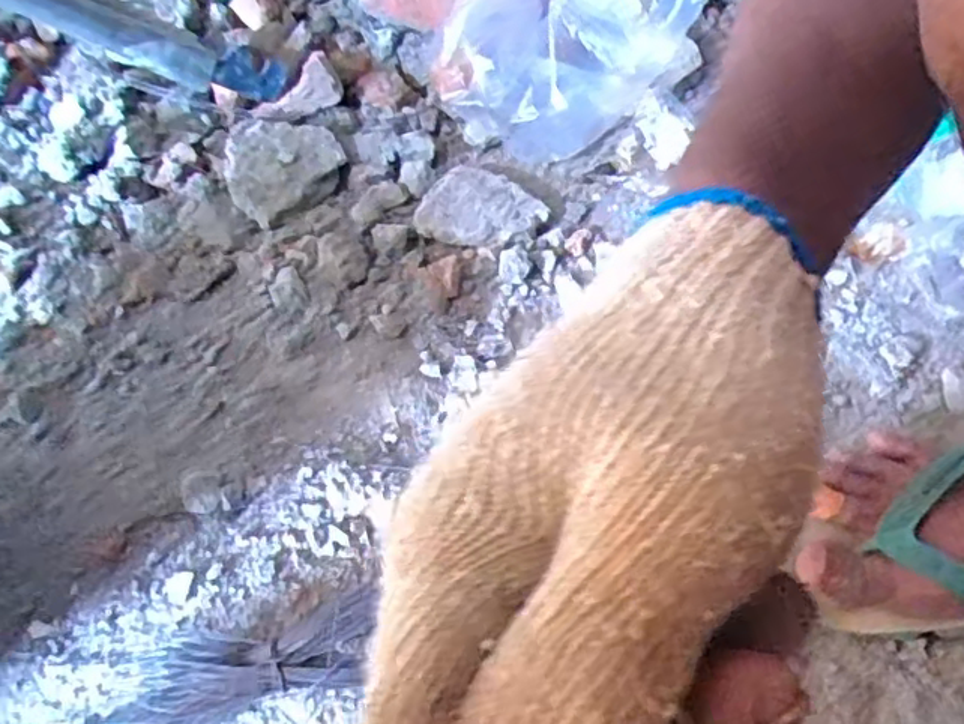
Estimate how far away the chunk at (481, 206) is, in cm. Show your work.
Opposite edges: (425, 193), (535, 229)
True span ≈ 9.4 cm
Span in the image = √((535 - 425)² + (229 - 193)²) = 116 px
Focal length ≈ 840 px
Depth = focal length × true span / span in the image = 840 × 9.4 / 116 = 68.1 cm
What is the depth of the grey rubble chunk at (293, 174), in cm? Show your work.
Opposite edges: (223, 161), (347, 161)
True span ≈ 10.3 cm
Span in the image = 347 - 223 = 124 px
Depth = focal length × true span / span in the image = 840 × 10.3 / 124 = 69.8 cm
